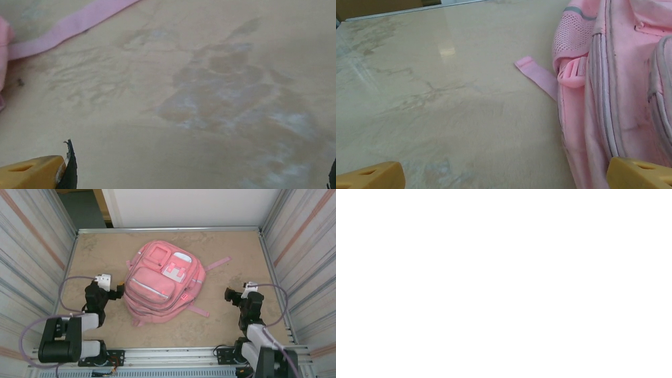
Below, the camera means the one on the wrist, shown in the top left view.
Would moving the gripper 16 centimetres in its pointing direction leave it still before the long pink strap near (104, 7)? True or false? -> true
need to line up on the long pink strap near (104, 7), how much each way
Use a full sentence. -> Before approaching the long pink strap near (104, 7), the arm must first move 9.8 centimetres left and 1.0 centimetres up.
